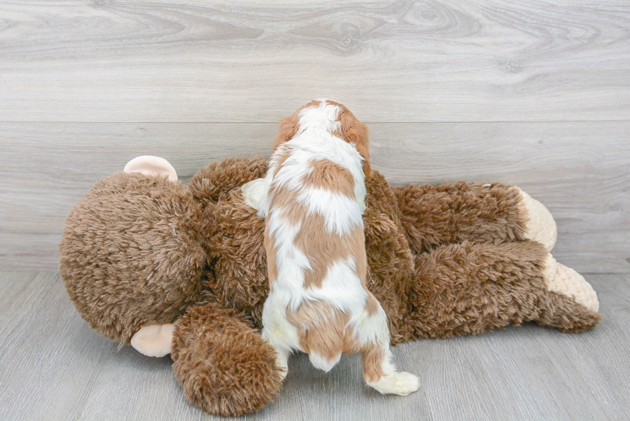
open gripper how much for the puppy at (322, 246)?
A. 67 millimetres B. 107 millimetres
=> B
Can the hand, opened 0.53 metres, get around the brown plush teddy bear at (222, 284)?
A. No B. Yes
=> B
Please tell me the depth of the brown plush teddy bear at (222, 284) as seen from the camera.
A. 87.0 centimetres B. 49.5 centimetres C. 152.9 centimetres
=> A
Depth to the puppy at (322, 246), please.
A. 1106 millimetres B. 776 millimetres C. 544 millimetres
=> B
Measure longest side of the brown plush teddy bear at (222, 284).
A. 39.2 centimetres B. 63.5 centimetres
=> B
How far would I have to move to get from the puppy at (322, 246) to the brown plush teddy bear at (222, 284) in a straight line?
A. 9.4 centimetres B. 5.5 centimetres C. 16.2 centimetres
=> C
